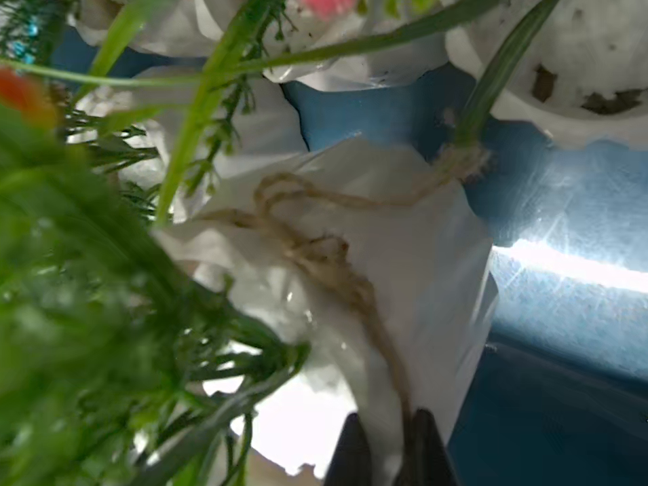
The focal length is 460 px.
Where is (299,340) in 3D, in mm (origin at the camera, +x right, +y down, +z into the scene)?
(-4, 19, 102)

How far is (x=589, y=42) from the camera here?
0.387 feet

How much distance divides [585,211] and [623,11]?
0.09 m

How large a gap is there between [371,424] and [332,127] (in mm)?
175

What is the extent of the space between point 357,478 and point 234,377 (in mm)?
38

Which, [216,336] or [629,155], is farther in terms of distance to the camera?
[629,155]

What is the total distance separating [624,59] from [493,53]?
3.7cm

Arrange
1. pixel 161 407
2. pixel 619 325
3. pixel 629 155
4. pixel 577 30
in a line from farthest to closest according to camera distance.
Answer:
pixel 619 325 > pixel 629 155 > pixel 577 30 > pixel 161 407

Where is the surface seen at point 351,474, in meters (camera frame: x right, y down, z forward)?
(0.005, 0.033, 0.075)

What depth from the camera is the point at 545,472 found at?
17.5 centimetres

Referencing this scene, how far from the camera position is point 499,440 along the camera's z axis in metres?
0.19

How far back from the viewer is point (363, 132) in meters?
0.23

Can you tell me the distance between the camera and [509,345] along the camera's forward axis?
0.22 m

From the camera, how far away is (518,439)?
18.8cm

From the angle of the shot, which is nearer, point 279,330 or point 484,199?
point 279,330

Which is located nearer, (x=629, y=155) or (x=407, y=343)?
(x=407, y=343)

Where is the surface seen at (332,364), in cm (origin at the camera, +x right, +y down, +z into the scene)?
(0.3, 2.3, 9.8)

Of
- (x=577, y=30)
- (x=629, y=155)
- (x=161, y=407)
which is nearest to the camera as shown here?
(x=161, y=407)

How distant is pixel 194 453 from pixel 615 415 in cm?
17.9

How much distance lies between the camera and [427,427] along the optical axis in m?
0.09

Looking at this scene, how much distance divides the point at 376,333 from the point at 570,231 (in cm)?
13.1

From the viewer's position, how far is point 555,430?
0.627 ft

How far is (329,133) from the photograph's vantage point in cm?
24.2
